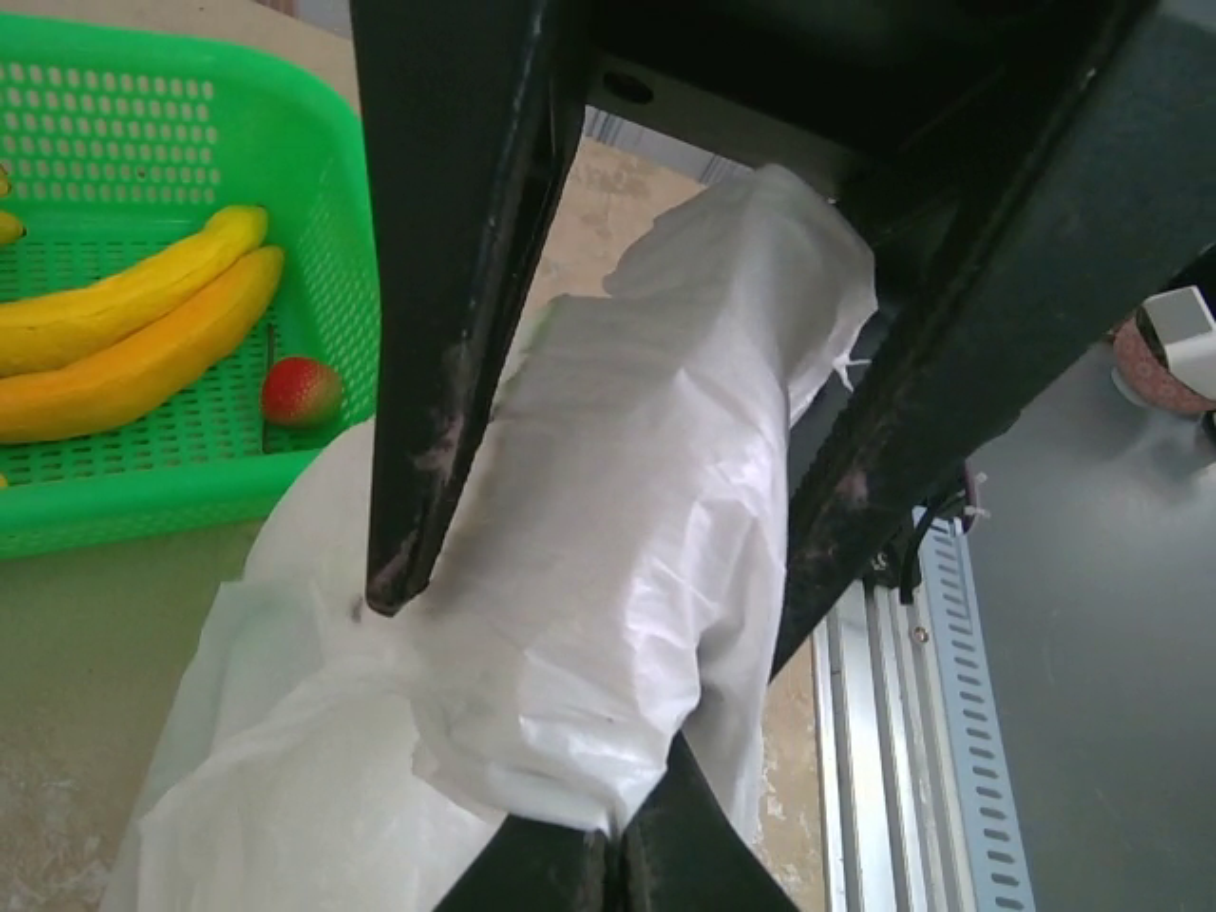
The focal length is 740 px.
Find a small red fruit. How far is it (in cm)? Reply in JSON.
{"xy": [301, 390], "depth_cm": 36.0}
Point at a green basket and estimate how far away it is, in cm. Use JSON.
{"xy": [133, 132], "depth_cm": 38.5}
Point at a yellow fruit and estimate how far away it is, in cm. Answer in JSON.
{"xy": [111, 388], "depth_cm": 32.8}
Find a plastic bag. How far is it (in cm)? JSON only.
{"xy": [597, 612], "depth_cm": 7.1}
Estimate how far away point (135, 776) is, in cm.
28.7
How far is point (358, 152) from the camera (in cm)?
37.9
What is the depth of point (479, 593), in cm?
8.0
